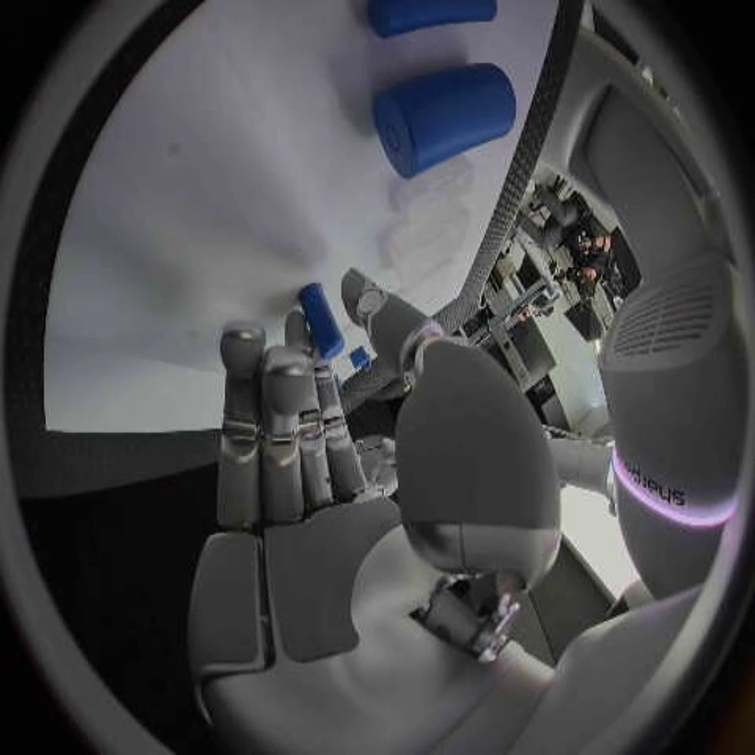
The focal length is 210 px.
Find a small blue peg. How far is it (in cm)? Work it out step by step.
Location: (321, 320)
Opposite edges: (304, 287), (334, 357)
Size in pixels = √((334 − 304)² + (357 − 287)²) = 76 px
Actual size ≈ 4.1 cm
Distance = focal length × actual size / size in pixels = 210 × 4.1 / 76 = 11.3 cm
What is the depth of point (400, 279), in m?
0.20
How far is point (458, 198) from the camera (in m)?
0.14
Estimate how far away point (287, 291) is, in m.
0.12
